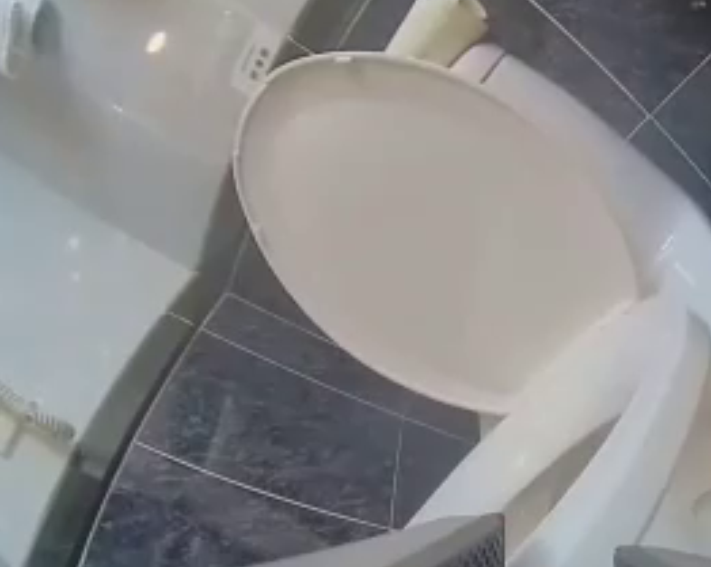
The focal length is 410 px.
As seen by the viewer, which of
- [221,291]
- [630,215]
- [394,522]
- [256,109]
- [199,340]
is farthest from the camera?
[221,291]

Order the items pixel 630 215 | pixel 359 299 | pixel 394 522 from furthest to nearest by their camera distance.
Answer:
1. pixel 394 522
2. pixel 359 299
3. pixel 630 215

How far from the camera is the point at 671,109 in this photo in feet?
1.50

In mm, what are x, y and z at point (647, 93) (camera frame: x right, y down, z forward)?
(380, -292, 459)

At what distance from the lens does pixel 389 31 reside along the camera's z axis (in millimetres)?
536

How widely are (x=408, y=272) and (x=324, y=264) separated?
0.335ft

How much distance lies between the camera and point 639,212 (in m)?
0.36

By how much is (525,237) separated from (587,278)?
3.06 inches

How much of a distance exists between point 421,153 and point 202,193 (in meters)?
0.48

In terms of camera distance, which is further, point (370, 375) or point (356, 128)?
point (370, 375)

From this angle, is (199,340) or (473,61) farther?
(199,340)

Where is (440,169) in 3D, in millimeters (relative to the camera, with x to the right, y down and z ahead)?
(76, -111, 396)

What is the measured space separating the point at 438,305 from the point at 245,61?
45.3 centimetres

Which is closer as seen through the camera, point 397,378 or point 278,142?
point 278,142

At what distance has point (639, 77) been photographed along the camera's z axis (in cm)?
45.2

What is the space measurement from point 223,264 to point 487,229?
0.57m

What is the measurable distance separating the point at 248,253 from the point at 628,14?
717 mm

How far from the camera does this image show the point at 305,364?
0.82 metres

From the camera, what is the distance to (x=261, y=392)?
2.433 ft

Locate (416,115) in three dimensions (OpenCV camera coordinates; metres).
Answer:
(0.048, -0.158, 0.383)

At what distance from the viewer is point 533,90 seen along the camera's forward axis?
0.40 metres

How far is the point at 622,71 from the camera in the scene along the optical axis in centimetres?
45.9

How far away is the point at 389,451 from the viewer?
2.447ft
